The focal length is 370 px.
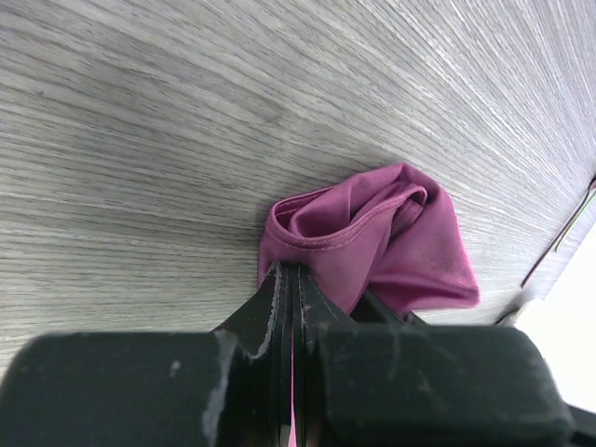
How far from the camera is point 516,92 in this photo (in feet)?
0.739

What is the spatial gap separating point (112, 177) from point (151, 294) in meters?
0.044

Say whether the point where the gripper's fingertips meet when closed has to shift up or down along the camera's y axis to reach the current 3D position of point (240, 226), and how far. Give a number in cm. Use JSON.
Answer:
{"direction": "up", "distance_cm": 1.8}

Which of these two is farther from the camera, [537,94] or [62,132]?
[537,94]

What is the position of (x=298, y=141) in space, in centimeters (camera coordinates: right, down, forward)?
(0.0, -3.1, 13.4)

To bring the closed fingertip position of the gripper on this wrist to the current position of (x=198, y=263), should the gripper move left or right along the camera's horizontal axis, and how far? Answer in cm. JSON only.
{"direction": "left", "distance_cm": 3.2}

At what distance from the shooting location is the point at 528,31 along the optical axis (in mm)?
202

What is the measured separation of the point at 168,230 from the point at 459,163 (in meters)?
0.178

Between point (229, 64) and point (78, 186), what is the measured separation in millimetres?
53

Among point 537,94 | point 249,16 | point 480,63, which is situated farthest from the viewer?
point 537,94

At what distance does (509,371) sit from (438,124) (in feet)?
0.577

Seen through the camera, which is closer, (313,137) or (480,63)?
(313,137)

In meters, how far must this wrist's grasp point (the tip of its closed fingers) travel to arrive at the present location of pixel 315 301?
0.050

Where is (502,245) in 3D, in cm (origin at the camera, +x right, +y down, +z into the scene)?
(19.6, 1.9, 35.1)

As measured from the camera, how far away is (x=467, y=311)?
1.254 feet

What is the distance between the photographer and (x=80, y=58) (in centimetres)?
8.2

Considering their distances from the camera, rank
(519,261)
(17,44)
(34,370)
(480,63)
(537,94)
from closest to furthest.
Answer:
(34,370) < (17,44) < (480,63) < (537,94) < (519,261)

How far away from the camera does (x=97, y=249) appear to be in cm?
10.5

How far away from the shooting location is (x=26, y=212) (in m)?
0.089

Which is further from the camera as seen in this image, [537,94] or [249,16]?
[537,94]

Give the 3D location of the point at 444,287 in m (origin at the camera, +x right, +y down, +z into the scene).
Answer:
(0.066, 0.028, 0.164)

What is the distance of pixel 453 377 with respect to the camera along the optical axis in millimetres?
31

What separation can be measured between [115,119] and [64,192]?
23mm

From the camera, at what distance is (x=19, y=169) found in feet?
0.277

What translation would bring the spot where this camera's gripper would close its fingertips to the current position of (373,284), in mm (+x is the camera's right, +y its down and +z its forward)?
(39, 10, 25)

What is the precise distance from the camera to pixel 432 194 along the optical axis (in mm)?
169

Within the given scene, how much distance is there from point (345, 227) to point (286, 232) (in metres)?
0.030
